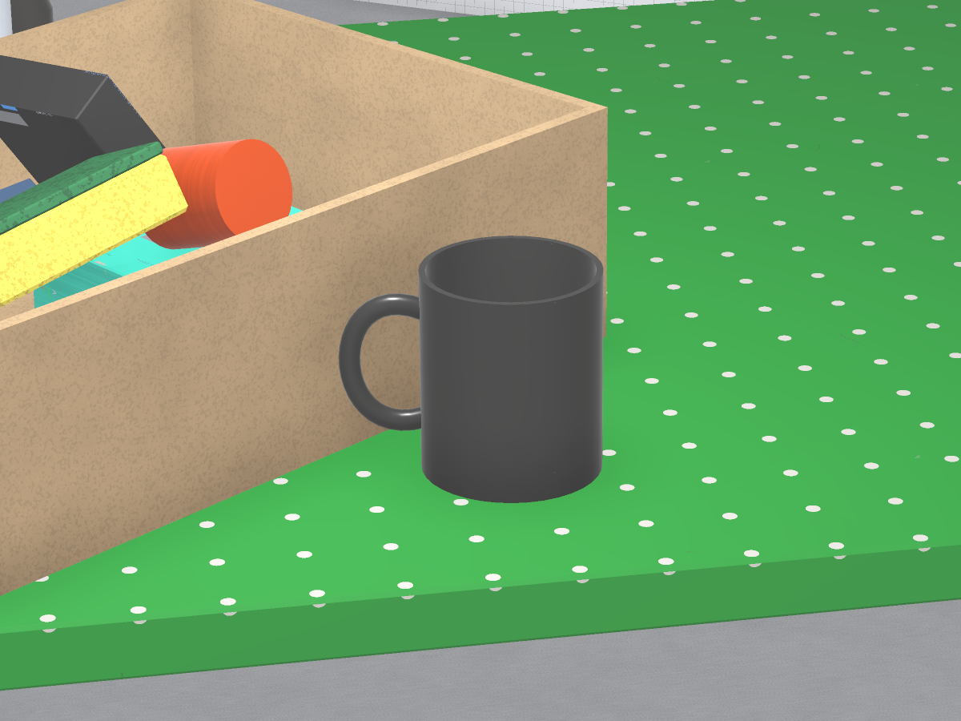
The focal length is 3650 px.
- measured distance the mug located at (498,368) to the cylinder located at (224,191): 0.18 m
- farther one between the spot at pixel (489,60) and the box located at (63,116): the spot at pixel (489,60)
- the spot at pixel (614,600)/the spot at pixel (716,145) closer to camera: the spot at pixel (614,600)
